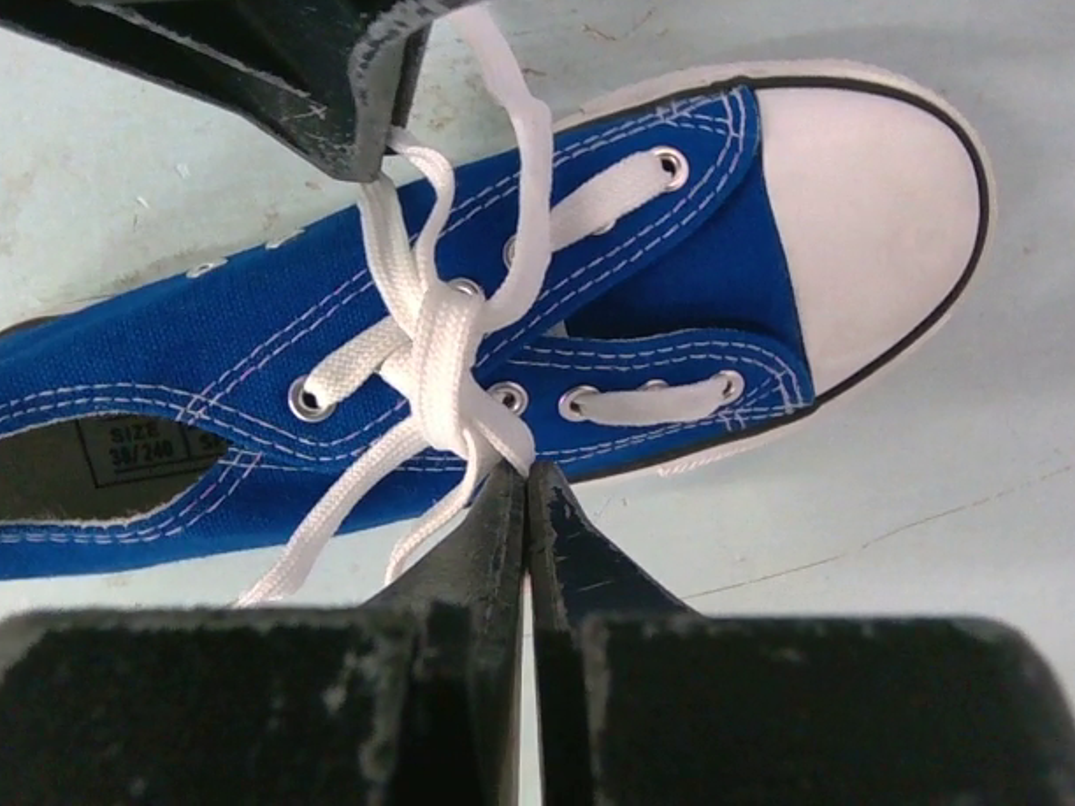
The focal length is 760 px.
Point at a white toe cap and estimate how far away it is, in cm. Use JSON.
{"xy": [870, 169], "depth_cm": 15.6}
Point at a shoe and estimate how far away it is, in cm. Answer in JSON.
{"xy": [638, 297], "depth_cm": 16.0}
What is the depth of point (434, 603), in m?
0.081
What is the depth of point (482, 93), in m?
0.190
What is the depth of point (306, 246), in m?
0.153
